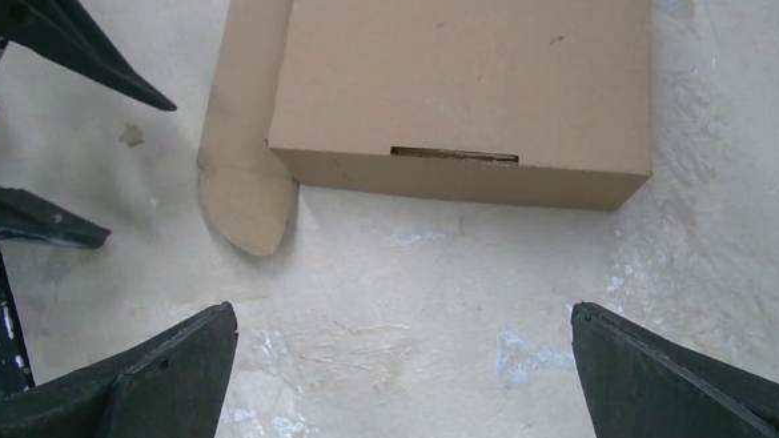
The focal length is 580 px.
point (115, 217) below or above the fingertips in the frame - above
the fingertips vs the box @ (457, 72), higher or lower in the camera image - lower
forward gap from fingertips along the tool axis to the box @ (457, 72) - 155 mm
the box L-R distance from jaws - right by 24 mm
